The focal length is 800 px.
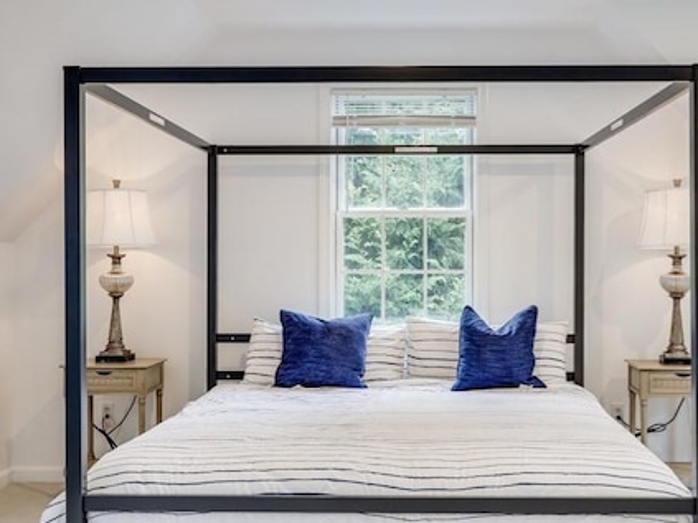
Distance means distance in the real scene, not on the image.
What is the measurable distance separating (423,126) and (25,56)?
6.94 feet

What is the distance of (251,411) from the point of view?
3.33m

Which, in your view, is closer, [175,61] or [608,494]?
[608,494]

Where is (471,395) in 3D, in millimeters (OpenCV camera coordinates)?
(565, 618, 3654)

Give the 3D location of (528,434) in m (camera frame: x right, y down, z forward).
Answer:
(0.64, 0.61, 2.79)

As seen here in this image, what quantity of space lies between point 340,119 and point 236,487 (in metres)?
2.59

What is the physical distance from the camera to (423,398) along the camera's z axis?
11.8 ft

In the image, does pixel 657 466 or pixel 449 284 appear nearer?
pixel 657 466

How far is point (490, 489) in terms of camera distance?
2468 millimetres

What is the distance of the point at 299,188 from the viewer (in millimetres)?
4611

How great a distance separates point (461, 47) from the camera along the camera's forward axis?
455 cm

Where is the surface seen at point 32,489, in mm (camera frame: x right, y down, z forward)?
(-1738, 1254, 4495)

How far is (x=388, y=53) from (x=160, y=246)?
5.61 ft

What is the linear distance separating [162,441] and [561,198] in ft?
8.78

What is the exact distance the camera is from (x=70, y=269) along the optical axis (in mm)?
2522

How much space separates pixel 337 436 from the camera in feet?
9.27

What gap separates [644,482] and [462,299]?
86.6 inches

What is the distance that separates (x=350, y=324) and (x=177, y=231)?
122 cm

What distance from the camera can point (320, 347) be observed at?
4.01 m

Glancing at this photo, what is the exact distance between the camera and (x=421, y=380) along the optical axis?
408 centimetres
